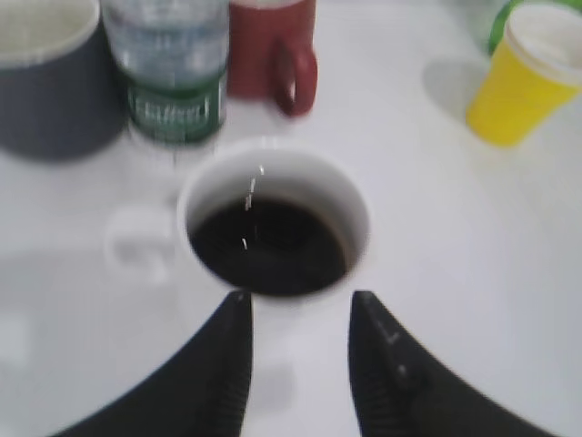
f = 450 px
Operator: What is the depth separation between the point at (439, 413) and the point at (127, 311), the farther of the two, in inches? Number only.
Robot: 6.6
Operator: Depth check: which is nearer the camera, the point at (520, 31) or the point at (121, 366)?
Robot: point at (121, 366)
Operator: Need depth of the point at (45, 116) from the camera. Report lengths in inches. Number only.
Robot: 9.4
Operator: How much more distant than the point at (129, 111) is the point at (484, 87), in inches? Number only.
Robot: 2.7
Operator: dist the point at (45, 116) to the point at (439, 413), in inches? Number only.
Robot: 9.5
